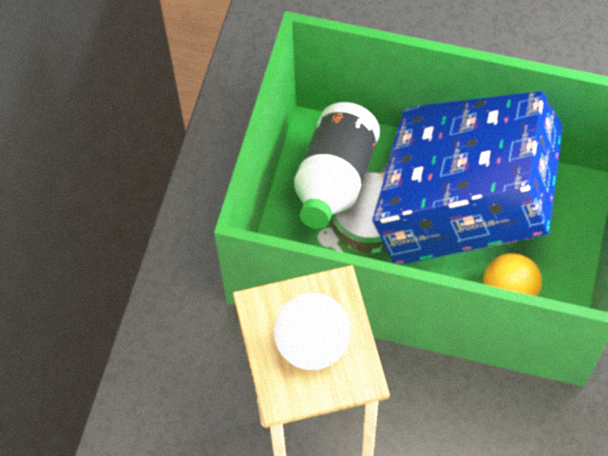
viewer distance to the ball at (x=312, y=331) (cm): 102
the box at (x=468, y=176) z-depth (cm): 131
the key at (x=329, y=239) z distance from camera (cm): 145
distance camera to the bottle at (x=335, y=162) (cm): 137
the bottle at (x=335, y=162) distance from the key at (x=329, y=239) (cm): 12
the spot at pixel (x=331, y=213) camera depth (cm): 136
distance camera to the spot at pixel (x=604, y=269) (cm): 135
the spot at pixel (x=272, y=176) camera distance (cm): 147
